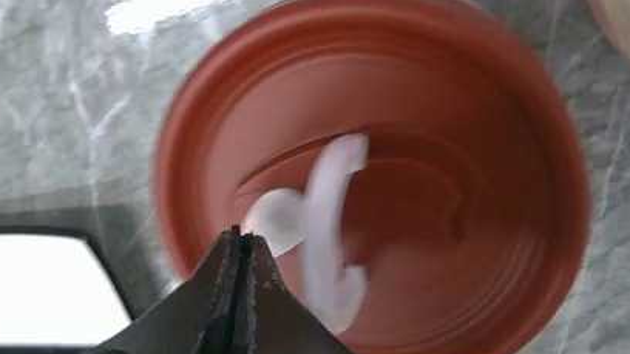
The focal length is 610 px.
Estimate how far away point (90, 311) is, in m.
0.286
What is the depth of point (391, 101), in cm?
14.7
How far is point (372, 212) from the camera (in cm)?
15.5
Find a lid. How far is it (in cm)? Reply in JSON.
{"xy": [468, 201], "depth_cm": 15.0}
